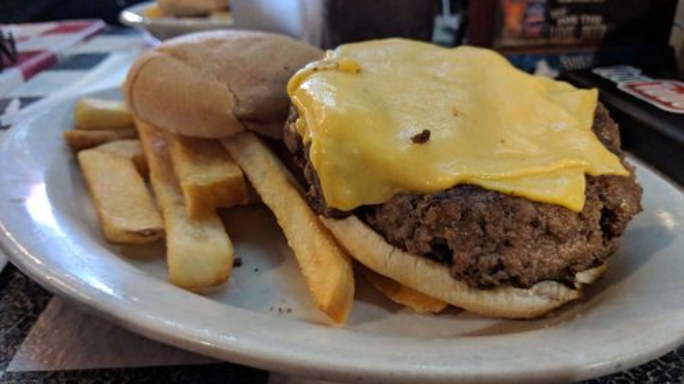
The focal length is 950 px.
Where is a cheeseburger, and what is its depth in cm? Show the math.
Position in the image: (463, 174)
Edge pixels: (290, 97), (616, 239)
Span in the image = √((616 − 290)² + (239 − 97)²) = 356 px
Physical span ≈ 11.8 cm
Distance from the camera = focal length × physical span / span in the image = 950 × 11.8 / 356 = 31.5 cm
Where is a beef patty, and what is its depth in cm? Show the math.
Position in the image: (498, 223)
Edge pixels: (312, 207), (624, 228)
Span in the image = √((624 − 312)² + (228 − 207)²) = 313 px
Physical span ≈ 10.0 cm
Distance from the camera = focal length × physical span / span in the image = 950 × 10.0 / 313 = 30.4 cm
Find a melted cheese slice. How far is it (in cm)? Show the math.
Position in the image: (457, 119)
Edge pixels: (293, 103), (619, 160)
Span in the image = √((619 − 293)² + (160 − 103)²) = 331 px
Physical span ≈ 11.4 cm
Distance from the camera = focal length × physical span / span in the image = 950 × 11.4 / 331 = 32.7 cm
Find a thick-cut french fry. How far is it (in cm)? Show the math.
Position in the image: (298, 227)
Edge pixels: (241, 133), (348, 313)
Span in the image = √((348 − 241)² + (313 − 133)²) = 209 px
Physical span ≈ 7.4 cm
Distance from the camera = focal length × physical span / span in the image = 950 × 7.4 / 209 = 33.6 cm
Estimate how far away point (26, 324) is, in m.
0.323
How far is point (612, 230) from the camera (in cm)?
32.0
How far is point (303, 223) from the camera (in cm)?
33.6
